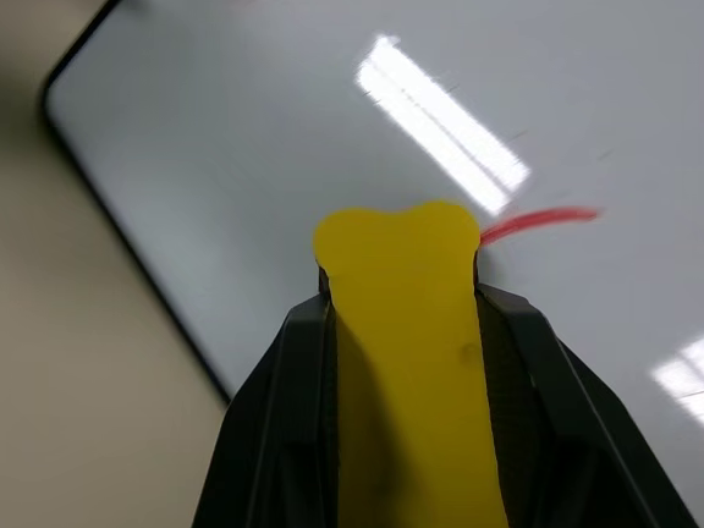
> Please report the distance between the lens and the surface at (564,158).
114 mm
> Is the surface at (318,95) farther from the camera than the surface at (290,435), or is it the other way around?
the surface at (318,95)
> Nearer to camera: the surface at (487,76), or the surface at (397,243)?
the surface at (397,243)
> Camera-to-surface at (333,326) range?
91 mm
